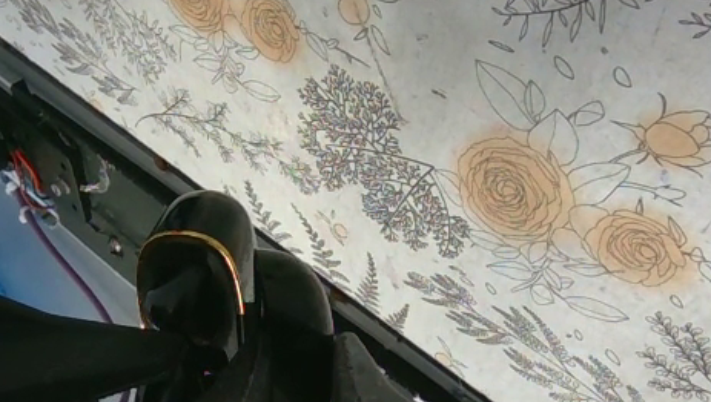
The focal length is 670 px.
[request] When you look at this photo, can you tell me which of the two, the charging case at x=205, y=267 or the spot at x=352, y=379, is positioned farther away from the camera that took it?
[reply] The charging case at x=205, y=267
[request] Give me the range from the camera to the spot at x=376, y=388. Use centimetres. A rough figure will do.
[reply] ~10 cm
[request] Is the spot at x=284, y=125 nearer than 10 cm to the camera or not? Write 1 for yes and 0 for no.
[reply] 0
